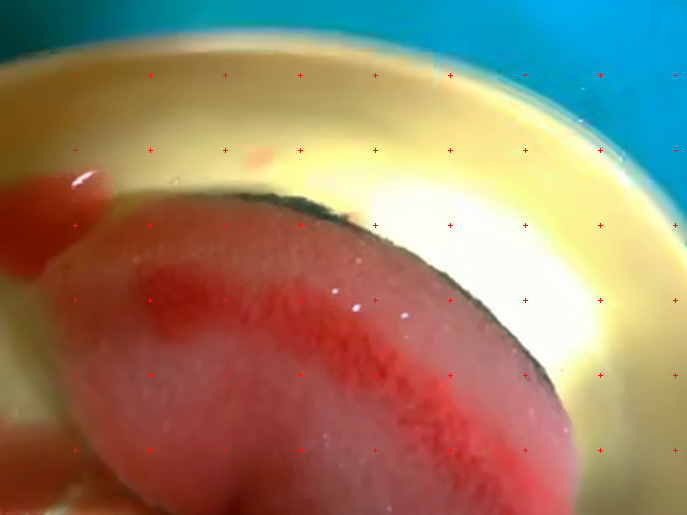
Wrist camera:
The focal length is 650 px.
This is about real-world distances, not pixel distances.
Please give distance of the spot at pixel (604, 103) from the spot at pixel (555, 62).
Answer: About 12 millimetres apart.
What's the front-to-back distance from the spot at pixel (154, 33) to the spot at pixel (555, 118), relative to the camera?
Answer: My estimate is 28 millimetres.
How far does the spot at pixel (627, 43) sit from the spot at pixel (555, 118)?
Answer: Straight line: 17 millimetres.
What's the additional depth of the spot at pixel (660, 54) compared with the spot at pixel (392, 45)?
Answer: 21 millimetres behind.
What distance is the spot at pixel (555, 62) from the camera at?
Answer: It's about 108 millimetres away.
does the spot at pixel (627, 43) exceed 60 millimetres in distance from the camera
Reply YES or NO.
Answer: YES.
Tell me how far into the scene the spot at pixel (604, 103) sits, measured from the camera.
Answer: 114 millimetres, roughly.
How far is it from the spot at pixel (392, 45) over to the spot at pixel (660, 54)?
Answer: 49 millimetres or so.
